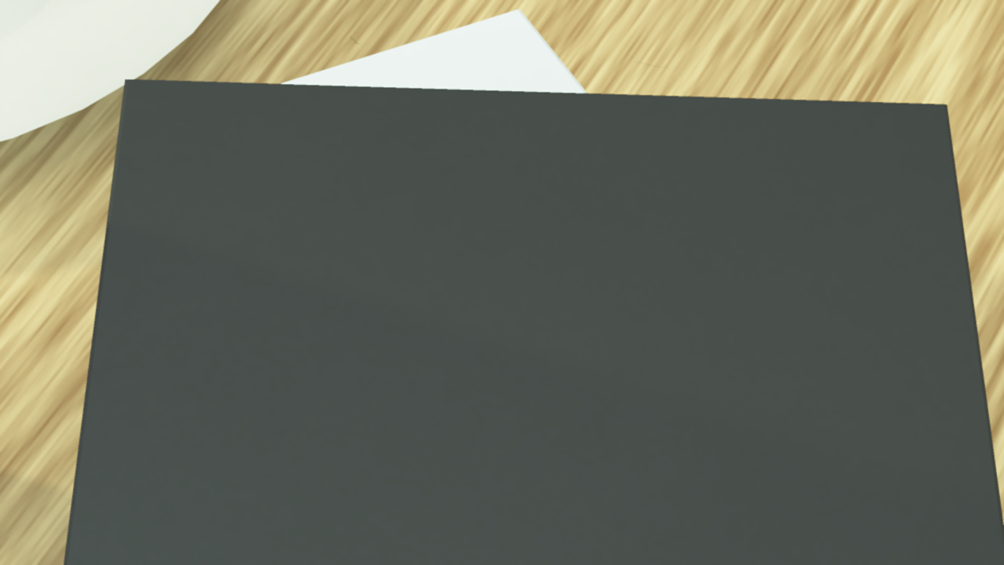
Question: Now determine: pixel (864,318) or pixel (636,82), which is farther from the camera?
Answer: Pixel (636,82)

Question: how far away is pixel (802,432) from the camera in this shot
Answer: 63.7 cm

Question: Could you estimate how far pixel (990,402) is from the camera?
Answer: 76.4 cm

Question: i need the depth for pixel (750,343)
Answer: 65.3 cm

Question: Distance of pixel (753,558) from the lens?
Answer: 61.4 cm

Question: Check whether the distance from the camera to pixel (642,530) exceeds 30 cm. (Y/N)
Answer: Y

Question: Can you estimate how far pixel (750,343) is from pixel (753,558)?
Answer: 5.5 cm

